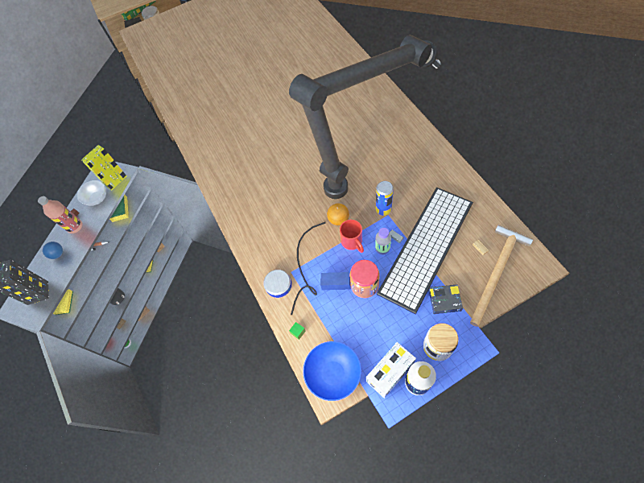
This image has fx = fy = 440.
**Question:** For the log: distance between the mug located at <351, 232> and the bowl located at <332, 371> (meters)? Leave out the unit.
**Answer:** 0.45

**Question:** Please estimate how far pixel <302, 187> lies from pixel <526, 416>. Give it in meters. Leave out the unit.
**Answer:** 1.39

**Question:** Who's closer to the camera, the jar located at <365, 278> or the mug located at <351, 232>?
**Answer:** jar

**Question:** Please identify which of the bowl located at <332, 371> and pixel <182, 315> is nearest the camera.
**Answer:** bowl located at <332, 371>

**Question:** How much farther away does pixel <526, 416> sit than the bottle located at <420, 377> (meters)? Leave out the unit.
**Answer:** 0.81

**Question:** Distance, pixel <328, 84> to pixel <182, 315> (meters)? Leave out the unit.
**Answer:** 1.58

